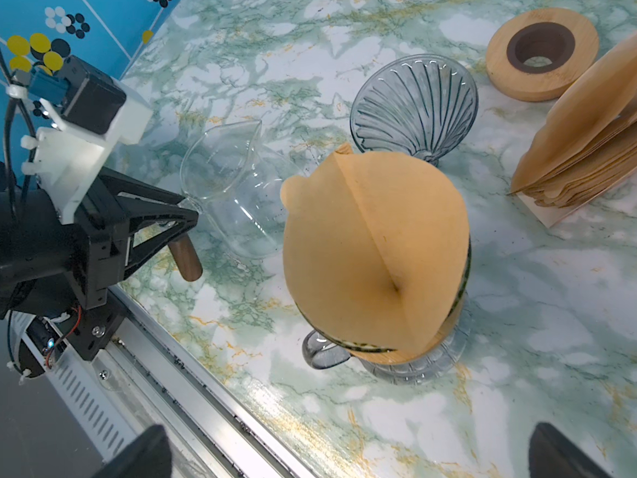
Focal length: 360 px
(1) If the camera were focused on the brown handle located at (185,257), would switching to the tan paper coffee filter located at (375,244) mean focusing farther away?
Solution: no
(2) Which way would a fan aimed from the brown handle located at (185,257) at the tan paper coffee filter located at (375,244) push the air, left or right as seen by the camera?
Solution: right
(3) If the tan paper coffee filter located at (375,244) were shoved sideways into the brown handle located at (185,257), which side of the tan paper coffee filter located at (375,244) would take the hit, left or right, as the camera sees it?
Solution: left
